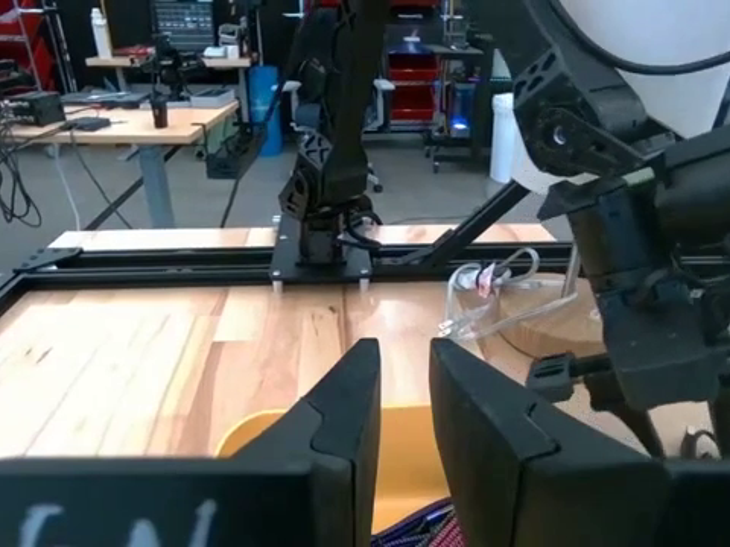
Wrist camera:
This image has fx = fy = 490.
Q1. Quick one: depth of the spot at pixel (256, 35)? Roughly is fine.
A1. 372 cm

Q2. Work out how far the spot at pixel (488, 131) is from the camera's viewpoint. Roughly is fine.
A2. 383 cm

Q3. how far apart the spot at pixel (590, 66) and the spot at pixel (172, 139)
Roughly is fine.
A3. 156 cm

